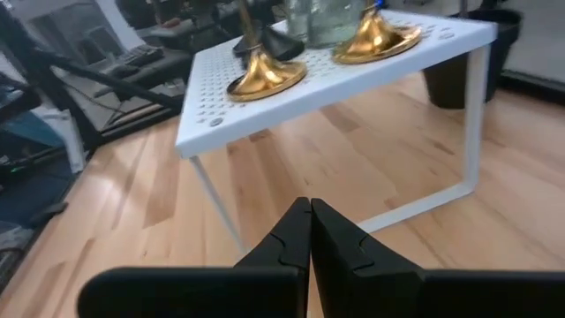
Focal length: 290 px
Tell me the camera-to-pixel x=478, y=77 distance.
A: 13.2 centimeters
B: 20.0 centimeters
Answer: B: 20.0 centimeters
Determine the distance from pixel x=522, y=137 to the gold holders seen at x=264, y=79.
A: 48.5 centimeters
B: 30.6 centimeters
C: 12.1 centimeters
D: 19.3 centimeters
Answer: B: 30.6 centimeters
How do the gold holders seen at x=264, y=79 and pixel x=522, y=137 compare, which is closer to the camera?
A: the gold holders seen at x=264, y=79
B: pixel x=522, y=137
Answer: A: the gold holders seen at x=264, y=79
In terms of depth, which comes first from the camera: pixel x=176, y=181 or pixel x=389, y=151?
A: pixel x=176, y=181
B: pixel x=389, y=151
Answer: B: pixel x=389, y=151
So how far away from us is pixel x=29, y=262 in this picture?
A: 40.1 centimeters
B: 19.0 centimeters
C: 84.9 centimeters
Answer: A: 40.1 centimeters
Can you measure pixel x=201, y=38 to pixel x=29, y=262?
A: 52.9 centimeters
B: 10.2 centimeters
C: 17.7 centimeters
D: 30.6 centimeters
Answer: A: 52.9 centimeters
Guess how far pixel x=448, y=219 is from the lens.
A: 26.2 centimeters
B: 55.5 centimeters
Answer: A: 26.2 centimeters
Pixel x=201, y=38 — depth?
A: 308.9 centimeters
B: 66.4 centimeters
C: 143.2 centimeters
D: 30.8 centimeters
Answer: B: 66.4 centimeters
